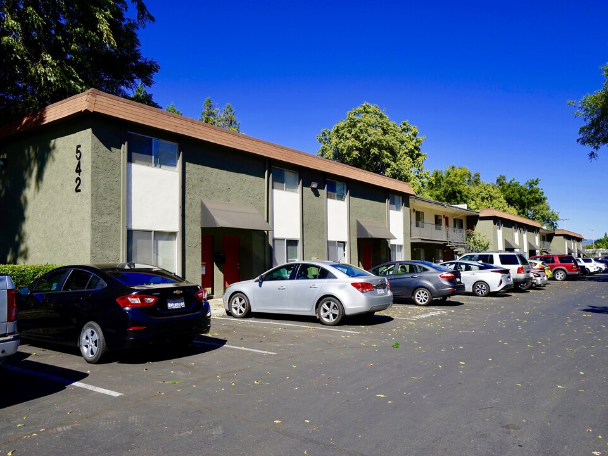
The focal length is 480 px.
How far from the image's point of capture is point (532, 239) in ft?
213

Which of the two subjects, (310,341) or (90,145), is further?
(90,145)

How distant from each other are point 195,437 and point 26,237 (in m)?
13.3

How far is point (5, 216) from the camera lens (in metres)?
16.1

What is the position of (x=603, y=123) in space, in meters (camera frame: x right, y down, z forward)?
(18.80, -6.57, 29.48)

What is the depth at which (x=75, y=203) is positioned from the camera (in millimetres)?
13472

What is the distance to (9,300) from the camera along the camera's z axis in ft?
17.9

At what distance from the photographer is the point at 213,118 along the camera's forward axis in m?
56.0

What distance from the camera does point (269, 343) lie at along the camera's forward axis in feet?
29.6

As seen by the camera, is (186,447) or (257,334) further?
(257,334)

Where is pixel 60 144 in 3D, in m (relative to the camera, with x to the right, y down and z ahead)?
(-7.13, -2.46, 14.19)

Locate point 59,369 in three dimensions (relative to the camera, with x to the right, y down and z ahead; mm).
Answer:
(-3584, 2075, 7098)

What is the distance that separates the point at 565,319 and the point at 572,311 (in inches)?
82.7

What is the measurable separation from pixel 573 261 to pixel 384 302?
28821 mm

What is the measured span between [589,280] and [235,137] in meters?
28.8

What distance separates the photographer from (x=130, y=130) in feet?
46.8

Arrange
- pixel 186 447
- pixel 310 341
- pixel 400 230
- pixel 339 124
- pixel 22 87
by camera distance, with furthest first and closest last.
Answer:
1. pixel 339 124
2. pixel 400 230
3. pixel 22 87
4. pixel 310 341
5. pixel 186 447

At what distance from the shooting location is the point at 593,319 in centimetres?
1249

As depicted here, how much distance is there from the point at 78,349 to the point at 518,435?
7.20 m

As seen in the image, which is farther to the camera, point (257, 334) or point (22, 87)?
point (22, 87)

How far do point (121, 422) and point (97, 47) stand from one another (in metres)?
21.1

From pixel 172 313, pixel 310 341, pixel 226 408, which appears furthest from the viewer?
pixel 310 341

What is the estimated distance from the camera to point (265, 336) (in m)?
9.77
